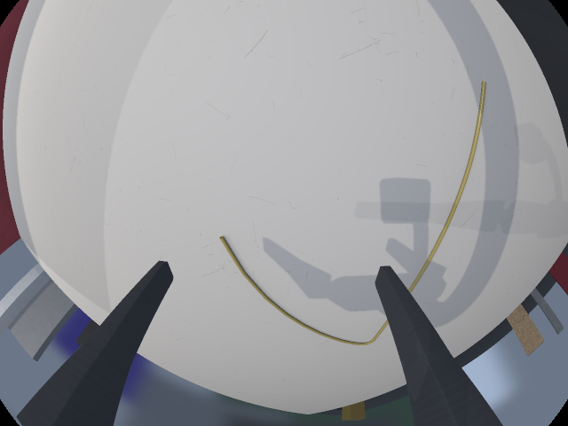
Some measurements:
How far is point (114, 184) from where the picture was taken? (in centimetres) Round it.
Roughly 17 cm
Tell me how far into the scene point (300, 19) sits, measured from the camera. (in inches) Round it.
Roughly 4 in
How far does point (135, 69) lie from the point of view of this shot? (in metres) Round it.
Roughly 0.12 m
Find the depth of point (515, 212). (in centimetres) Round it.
Roughly 14 cm
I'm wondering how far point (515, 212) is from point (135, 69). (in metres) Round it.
Roughly 0.42 m
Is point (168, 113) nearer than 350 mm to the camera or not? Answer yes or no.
Yes
